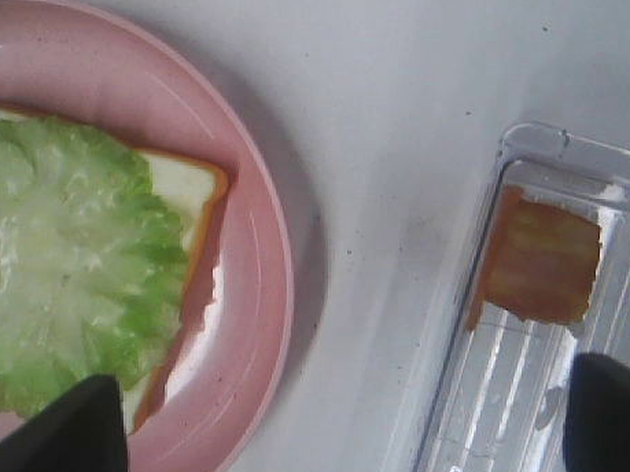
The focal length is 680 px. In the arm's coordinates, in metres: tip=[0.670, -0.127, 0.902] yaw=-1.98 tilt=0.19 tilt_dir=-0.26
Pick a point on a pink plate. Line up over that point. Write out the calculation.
Pink plate: pixel (50, 54)
Where the gripper would land: (335, 243)
Error right in the picture: about -0.115 m
Error up in the picture: about 0.073 m
Picture right, in the arm's axes = (cos(yaw), sin(yaw)) = (cos(-1.98), sin(-1.98)) = (-0.398, -0.917)
Picture up, in the arm's axes = (-sin(yaw), cos(yaw)) = (0.917, -0.398)
Move = error right * picture right + error up * picture up = -0.115 * (-0.398, -0.917) + 0.073 * (0.917, -0.398) = (0.113, 0.076) m
Goal = tip + move = (0.670, -0.127) + (0.113, 0.076) = (0.783, -0.051) m
Length of the move = sqrt(0.113^2 + 0.076^2) = 0.136 m
Lined up before the move (within 0.02 m)? 0.136 >= 0.02, so no
